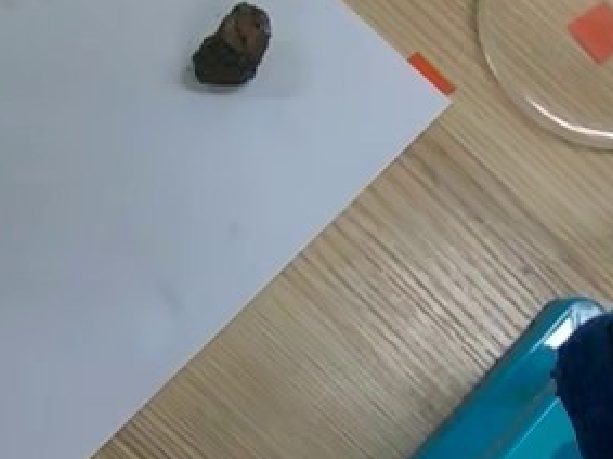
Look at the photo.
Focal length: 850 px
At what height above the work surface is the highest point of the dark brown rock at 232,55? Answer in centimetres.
1.8 centimetres
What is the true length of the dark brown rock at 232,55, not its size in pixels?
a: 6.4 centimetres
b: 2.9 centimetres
b: 2.9 centimetres
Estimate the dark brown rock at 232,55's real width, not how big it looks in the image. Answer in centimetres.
1.7 centimetres
